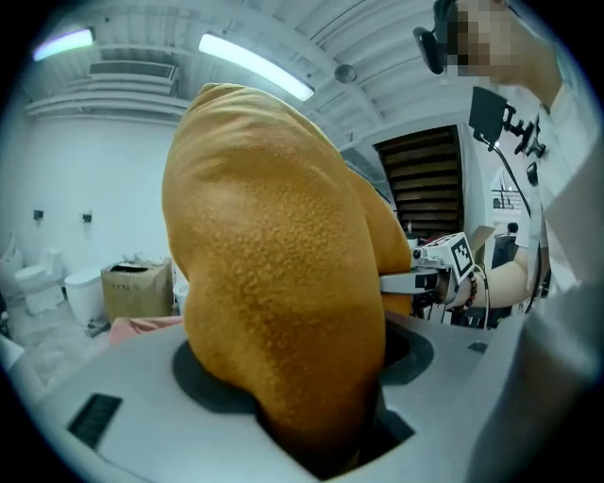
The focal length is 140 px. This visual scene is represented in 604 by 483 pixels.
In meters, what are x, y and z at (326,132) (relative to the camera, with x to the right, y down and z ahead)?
(0.355, -1.684, 1.938)

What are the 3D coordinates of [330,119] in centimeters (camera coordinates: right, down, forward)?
(40.5, -178.6, 174.2)

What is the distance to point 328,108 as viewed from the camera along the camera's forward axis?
154.6 cm

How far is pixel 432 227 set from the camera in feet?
7.218

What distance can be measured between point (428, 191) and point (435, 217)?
53.2 centimetres

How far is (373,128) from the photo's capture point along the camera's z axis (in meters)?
1.575

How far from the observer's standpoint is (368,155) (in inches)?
83.13

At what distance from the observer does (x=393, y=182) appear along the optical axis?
2320mm

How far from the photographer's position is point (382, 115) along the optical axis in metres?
1.440

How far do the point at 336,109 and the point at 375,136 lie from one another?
0.653 m

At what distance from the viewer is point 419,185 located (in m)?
1.885

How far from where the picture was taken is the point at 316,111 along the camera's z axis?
5.323 feet

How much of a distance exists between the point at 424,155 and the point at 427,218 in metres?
1.229

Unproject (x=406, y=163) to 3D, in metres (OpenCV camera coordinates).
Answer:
(1.663, -1.216, 1.856)

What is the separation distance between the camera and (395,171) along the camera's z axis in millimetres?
2092
